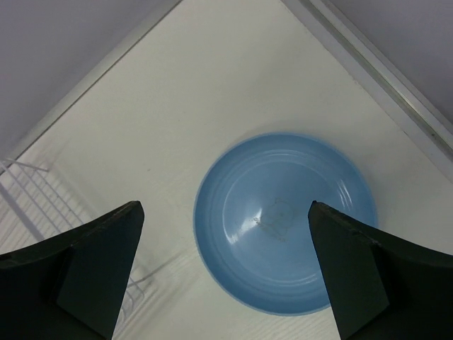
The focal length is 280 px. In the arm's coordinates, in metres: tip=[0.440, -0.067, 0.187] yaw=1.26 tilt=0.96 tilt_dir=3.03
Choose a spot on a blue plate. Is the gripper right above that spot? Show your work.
Blue plate: pixel (257, 194)
Going straight down, the gripper lands at: (269, 197)
Offset right in the picture ≈ -0.015 m
Offset up in the picture ≈ 0.004 m
Picture right, in the arm's axes = (cos(yaw), sin(yaw)) = (cos(1.26), sin(1.26)) = (0.306, 0.952)
Picture up, in the arm's axes = (-sin(yaw), cos(yaw)) = (-0.952, 0.306)
Move = offset right × picture right + offset up × picture up = -0.015 × (0.306, 0.952) + 0.004 × (-0.952, 0.306) = (-0.008, -0.013) m
Goal = tip + move = (0.440, -0.067) + (-0.008, -0.013) = (0.432, -0.080) m
Length of the move = √((-0.008)² + (-0.013)²) = 0.015 m
Lined up (within 0.02 m)? 0.015 < 0.02, so yes
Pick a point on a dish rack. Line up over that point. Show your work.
Dish rack: pixel (39, 208)
Going straight down, the gripper lands at: (269, 197)
Offset right in the picture ≈ -0.349 m
Offset up in the picture ≈ -0.020 m
Picture right, in the arm's axes = (cos(yaw), sin(yaw)) = (cos(1.26), sin(1.26)) = (0.306, 0.952)
Picture up, in the arm's axes = (-sin(yaw), cos(yaw)) = (-0.952, 0.306)
Move = offset right × picture right + offset up × picture up = -0.349 × (0.306, 0.952) + (-0.020) × (-0.952, 0.306) = (-0.088, -0.338) m
Goal = tip + move = (0.440, -0.067) + (-0.088, -0.338) = (0.352, -0.405) m
Length of the move = √((-0.088)² + (-0.338)²) = 0.349 m
Lined up before the move (within 0.02 m)? 0.349 ≥ 0.02, so no
